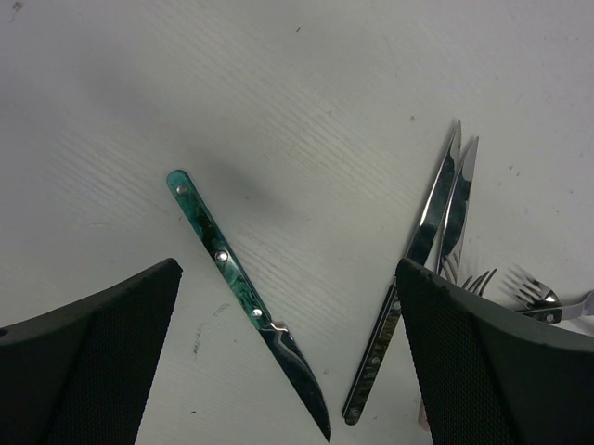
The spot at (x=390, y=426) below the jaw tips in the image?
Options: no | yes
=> yes
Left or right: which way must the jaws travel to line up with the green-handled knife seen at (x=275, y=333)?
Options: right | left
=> left
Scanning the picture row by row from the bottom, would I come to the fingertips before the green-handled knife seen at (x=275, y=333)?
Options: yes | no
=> no
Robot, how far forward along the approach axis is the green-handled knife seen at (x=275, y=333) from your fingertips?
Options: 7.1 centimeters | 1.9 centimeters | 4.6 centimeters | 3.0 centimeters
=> 3.0 centimeters
